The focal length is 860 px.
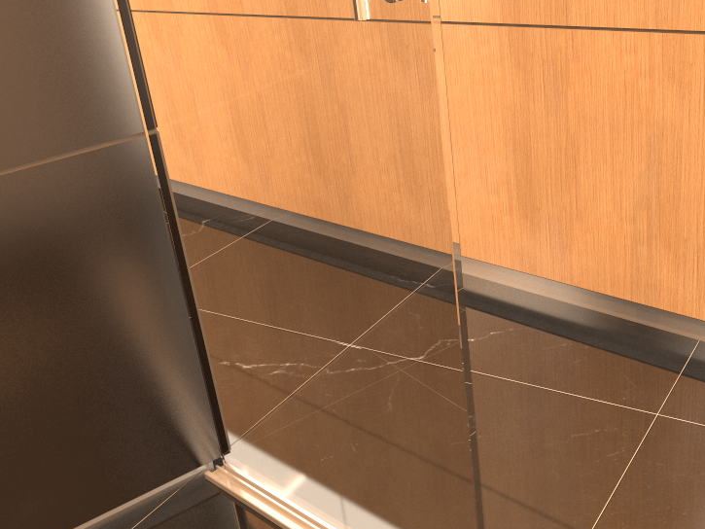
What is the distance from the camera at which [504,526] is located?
1.98 meters

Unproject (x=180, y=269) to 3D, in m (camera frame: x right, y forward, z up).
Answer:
(-0.40, 2.04, -0.01)

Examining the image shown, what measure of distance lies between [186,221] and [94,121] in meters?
0.29

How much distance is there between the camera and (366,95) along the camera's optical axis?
136cm

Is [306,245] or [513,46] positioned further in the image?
[513,46]

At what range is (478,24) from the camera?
2.66 m

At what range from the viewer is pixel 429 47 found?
4.03ft

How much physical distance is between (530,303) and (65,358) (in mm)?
1575

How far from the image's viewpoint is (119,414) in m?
2.08

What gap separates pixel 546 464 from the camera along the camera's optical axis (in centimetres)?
216

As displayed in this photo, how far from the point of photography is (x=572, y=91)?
8.21 ft

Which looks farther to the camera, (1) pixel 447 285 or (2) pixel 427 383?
(2) pixel 427 383

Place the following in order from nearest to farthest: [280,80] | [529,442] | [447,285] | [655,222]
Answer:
[447,285], [280,80], [529,442], [655,222]

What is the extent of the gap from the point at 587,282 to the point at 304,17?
164cm

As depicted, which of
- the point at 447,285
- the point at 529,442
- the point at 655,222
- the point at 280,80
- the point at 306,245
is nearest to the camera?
the point at 447,285

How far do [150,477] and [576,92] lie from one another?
62.4 inches

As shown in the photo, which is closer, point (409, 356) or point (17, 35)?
point (409, 356)

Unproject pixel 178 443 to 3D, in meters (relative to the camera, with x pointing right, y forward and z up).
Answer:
(-0.44, 2.20, -0.45)

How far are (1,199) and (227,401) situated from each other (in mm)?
707

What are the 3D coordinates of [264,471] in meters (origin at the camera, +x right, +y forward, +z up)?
(-0.22, 2.13, -0.51)

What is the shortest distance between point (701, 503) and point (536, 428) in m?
0.47

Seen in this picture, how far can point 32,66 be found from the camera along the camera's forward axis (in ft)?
5.75

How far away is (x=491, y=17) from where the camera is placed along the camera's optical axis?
261cm
